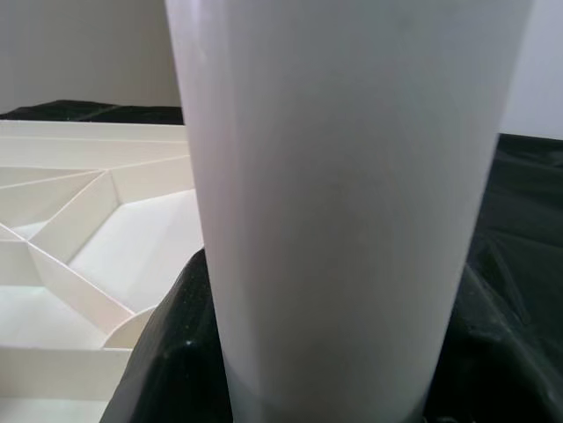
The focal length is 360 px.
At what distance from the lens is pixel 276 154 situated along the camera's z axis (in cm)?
4.6

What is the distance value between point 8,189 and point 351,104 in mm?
326

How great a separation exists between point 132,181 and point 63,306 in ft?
0.42

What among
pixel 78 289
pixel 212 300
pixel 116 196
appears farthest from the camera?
pixel 116 196

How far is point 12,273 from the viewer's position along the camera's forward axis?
0.766 feet

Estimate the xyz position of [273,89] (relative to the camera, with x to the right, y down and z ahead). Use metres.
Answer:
(-0.001, -0.014, 0.043)

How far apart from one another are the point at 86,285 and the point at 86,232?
83mm

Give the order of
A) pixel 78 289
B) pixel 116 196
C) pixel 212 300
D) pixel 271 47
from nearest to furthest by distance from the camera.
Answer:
pixel 271 47 → pixel 212 300 → pixel 78 289 → pixel 116 196

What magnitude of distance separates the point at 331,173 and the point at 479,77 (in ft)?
0.07

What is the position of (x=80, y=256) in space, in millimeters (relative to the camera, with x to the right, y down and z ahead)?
(-142, 34, 247)

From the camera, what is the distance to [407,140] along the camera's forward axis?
0.05 metres

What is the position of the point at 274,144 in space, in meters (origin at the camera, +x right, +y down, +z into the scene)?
(-0.001, -0.008, 0.046)

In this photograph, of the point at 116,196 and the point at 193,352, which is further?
the point at 116,196

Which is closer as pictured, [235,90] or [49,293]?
[235,90]

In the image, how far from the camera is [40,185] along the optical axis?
0.965ft

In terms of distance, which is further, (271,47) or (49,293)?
(49,293)

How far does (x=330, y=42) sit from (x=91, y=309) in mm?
219

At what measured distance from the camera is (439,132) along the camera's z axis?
0.05 m

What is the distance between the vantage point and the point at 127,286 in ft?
0.71

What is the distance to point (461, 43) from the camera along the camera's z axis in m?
0.04

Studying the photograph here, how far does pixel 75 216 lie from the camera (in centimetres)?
27.0

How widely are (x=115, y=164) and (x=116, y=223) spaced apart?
0.227ft

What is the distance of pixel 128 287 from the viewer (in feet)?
0.71
